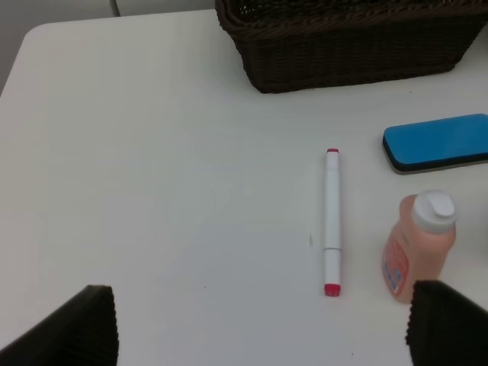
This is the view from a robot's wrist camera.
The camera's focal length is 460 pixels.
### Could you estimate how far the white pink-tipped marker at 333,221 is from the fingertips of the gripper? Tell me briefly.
29.3 cm, roughly.

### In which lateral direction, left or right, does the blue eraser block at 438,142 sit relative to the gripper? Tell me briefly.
Right, judging by the image.

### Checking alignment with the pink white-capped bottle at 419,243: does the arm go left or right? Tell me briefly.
Right, I think.

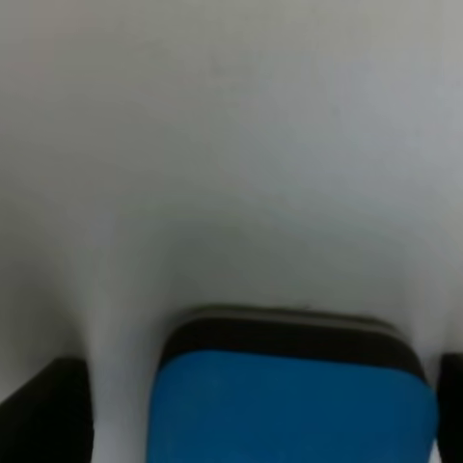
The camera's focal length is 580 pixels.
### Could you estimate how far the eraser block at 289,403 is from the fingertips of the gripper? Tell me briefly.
2.6 cm, roughly.

